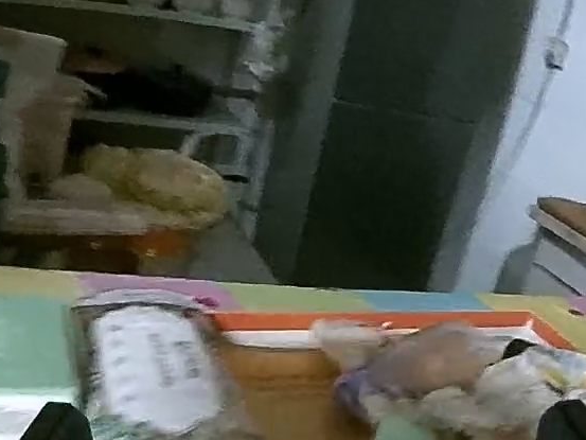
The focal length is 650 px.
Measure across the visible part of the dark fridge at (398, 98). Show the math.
Real size ≈ 81.2 cm
Endpoints: (288, 68), (499, 127)
Size in the image = √((499 − 288)² + (127 − 68)²) = 219 px
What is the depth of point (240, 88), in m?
2.188
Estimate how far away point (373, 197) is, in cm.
224.4
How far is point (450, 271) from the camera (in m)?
2.578
